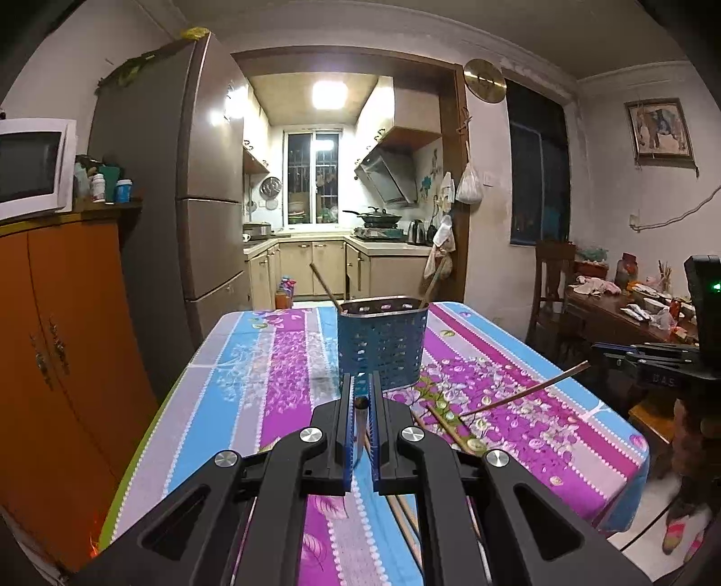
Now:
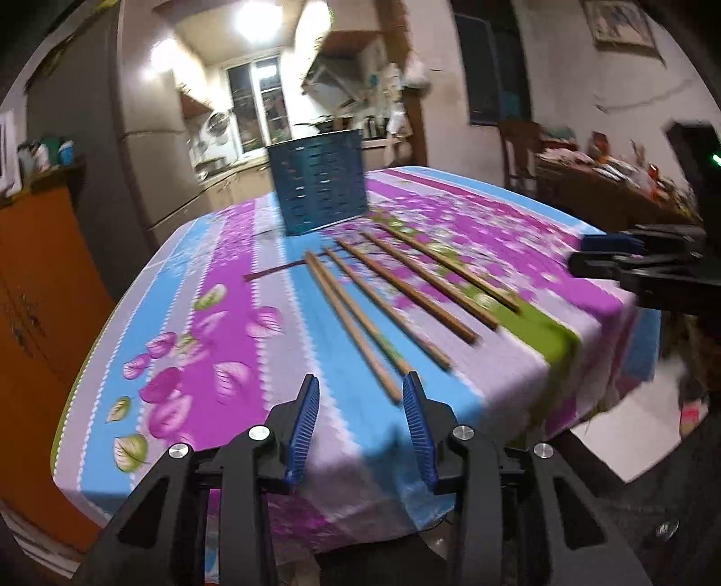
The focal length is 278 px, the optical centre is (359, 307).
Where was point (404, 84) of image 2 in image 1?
[456, 198]
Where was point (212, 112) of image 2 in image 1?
[267, 174]
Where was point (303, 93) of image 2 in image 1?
[356, 177]
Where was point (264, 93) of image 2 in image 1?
[318, 167]
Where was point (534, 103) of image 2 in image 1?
[572, 220]
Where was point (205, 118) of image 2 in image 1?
[259, 179]
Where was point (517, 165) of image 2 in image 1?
[548, 287]
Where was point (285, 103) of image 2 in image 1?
[337, 183]
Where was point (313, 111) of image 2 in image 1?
[363, 199]
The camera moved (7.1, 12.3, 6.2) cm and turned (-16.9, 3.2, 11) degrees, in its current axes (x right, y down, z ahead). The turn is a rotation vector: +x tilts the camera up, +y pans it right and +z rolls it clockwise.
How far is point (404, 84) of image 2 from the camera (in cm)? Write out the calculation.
In image 1: (456, 198)
Lens distortion: too large to triangulate
Estimated depth ~ 121.0 cm
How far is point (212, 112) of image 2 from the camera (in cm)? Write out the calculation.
In image 1: (267, 174)
Lens distortion: too large to triangulate
Estimated depth ~ 246.8 cm
